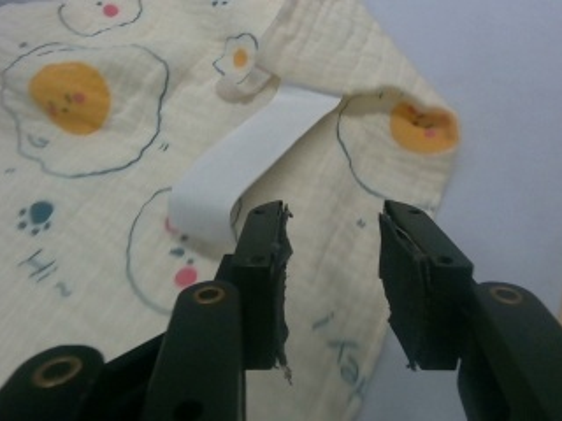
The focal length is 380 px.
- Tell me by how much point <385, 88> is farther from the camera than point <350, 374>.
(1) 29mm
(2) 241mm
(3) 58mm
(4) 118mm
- (3) 58mm
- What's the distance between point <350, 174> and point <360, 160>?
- 9mm
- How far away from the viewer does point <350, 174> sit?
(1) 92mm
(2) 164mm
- (2) 164mm
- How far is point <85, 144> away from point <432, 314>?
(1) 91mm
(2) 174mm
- (2) 174mm
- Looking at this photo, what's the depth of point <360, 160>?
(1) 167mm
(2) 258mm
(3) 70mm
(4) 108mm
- (1) 167mm
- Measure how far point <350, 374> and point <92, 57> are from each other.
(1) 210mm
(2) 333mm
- (1) 210mm
